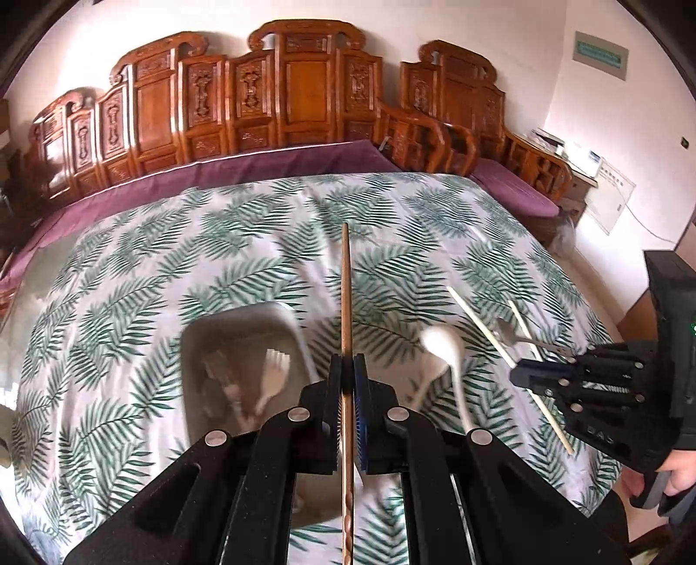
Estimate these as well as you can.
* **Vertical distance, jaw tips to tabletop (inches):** 5.5
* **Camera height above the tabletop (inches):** 10.3
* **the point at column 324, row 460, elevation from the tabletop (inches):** 7.1
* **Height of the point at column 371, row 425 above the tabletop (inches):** 6.9
